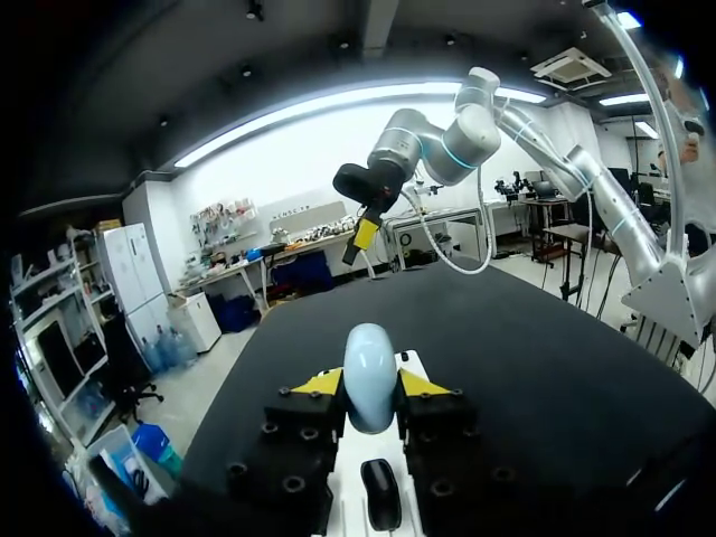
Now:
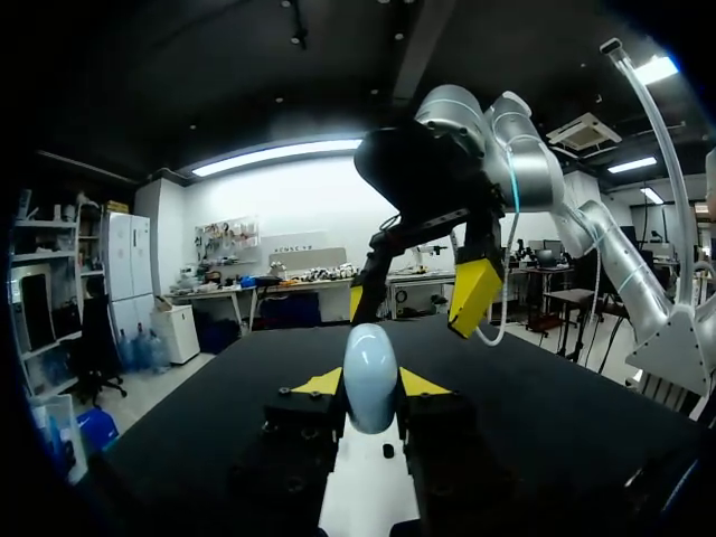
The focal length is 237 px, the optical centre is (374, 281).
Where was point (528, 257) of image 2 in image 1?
[526, 189]
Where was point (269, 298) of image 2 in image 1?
[277, 264]
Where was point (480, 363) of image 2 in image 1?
[485, 306]
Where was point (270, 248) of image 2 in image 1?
[268, 217]
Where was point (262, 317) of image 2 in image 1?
[274, 284]
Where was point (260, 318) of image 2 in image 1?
[272, 286]
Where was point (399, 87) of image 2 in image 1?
[369, 40]
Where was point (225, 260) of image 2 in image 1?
[226, 239]
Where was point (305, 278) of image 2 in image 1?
[309, 237]
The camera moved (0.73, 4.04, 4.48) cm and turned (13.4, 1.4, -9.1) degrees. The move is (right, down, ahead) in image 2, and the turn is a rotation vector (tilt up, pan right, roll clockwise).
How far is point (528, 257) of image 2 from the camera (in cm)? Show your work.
Same point in image 1: (526, 189)
Lens distortion: too large to triangulate
Depth: about 281.6 cm
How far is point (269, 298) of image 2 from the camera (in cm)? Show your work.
Same point in image 1: (277, 264)
Lens distortion: too large to triangulate
Depth: about 270.2 cm
